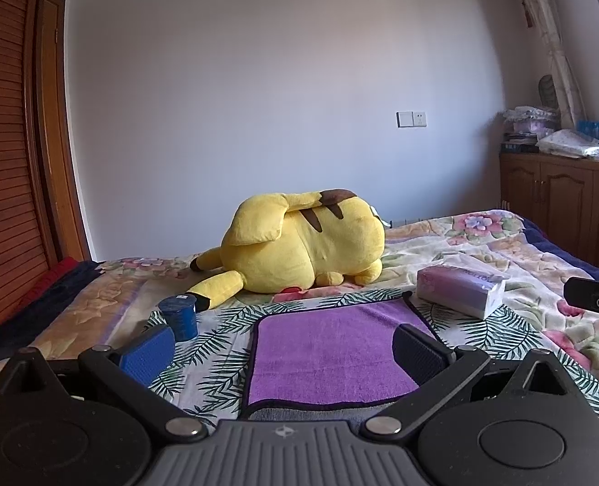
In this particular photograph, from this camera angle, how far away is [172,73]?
1.538m

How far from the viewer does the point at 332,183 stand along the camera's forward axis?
1.736m

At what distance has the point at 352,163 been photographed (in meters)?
1.713

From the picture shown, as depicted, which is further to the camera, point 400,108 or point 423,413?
point 400,108

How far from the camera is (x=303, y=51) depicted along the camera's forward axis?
155.1 centimetres

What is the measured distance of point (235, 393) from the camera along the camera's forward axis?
398 millimetres

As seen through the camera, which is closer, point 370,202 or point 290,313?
point 290,313

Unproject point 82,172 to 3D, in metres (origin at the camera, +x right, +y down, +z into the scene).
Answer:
(-1.245, -0.417, 1.634)

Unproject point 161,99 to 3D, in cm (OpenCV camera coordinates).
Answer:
(-72.3, -76.3, 157.2)

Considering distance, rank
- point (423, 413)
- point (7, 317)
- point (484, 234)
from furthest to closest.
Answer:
point (484, 234) → point (7, 317) → point (423, 413)

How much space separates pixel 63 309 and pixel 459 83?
204.4 centimetres

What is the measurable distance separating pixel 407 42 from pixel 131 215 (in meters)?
1.808

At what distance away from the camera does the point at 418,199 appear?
1.770 meters

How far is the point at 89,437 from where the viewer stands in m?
0.048

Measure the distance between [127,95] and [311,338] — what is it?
1.697m

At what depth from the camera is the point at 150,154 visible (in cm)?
164.3

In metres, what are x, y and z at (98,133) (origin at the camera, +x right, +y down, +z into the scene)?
(-1.119, -0.620, 1.587)

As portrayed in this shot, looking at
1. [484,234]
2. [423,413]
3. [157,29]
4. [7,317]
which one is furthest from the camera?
[157,29]

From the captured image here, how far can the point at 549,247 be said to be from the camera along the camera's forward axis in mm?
809

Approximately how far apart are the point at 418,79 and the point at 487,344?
1.610 m

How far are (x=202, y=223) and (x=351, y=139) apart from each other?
89.9 centimetres

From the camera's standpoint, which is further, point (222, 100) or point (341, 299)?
point (222, 100)

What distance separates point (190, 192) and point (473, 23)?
6.381ft
